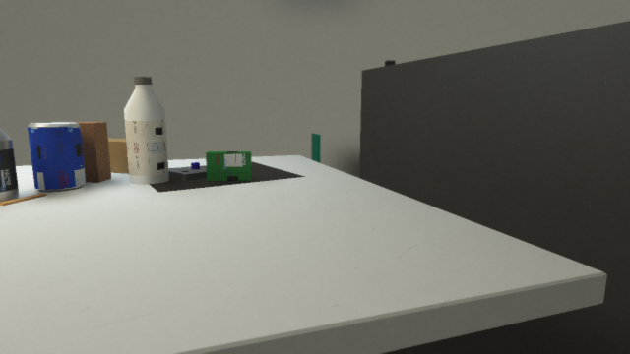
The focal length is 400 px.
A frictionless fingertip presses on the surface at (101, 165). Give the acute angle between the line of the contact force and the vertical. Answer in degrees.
~89 degrees
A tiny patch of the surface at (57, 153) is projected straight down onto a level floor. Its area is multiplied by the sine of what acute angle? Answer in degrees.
~0 degrees
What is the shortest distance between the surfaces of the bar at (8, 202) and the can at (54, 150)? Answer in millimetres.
~20 millimeters
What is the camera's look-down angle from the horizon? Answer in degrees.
~10 degrees
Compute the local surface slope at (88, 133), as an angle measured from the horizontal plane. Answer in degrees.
~90 degrees
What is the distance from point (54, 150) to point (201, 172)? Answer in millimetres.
~240 millimeters
